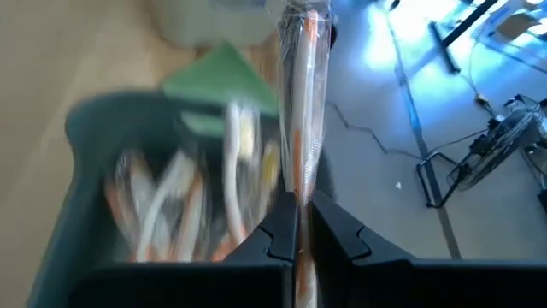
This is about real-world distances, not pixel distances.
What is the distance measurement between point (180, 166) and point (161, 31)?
18.2 centimetres

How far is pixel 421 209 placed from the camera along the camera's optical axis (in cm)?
152.9

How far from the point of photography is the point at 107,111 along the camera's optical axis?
0.142 m

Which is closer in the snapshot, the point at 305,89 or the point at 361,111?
the point at 305,89

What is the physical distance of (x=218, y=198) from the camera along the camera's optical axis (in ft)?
0.564

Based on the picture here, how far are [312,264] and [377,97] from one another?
1.969 metres

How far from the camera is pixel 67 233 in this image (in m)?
0.131

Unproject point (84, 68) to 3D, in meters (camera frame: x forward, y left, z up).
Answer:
(0.231, 0.164, 0.073)

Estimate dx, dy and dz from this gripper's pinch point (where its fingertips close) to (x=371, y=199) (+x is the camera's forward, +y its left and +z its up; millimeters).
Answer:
(1314, -469, -211)

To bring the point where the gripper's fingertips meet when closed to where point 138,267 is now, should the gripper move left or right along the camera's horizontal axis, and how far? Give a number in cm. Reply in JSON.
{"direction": "left", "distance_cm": 2.8}

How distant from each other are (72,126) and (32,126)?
0.099 m

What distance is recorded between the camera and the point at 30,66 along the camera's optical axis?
21.5 cm

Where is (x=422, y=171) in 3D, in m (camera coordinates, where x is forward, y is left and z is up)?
(1.662, -0.872, -0.099)

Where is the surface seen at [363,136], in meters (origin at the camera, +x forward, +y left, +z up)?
(1.644, -0.508, 0.111)

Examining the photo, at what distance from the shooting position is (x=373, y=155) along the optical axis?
1592 mm

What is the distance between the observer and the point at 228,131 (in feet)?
0.512

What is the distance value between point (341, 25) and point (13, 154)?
7.748 feet

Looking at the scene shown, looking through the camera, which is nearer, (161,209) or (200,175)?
(161,209)

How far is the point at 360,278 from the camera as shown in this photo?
2.05 inches

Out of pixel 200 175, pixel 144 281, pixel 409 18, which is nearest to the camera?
pixel 144 281

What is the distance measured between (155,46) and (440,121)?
2.222 metres

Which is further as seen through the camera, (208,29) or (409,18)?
(409,18)

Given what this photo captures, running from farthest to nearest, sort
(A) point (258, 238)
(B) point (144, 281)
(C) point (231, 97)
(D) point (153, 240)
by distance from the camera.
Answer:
(C) point (231, 97)
(D) point (153, 240)
(A) point (258, 238)
(B) point (144, 281)

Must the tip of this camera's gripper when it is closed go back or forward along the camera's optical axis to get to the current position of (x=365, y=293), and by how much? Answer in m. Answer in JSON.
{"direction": "back", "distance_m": 0.059}

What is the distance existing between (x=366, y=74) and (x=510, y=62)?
2.436 m

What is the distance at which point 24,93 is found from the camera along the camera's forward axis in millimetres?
203

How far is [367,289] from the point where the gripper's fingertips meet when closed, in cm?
6.1
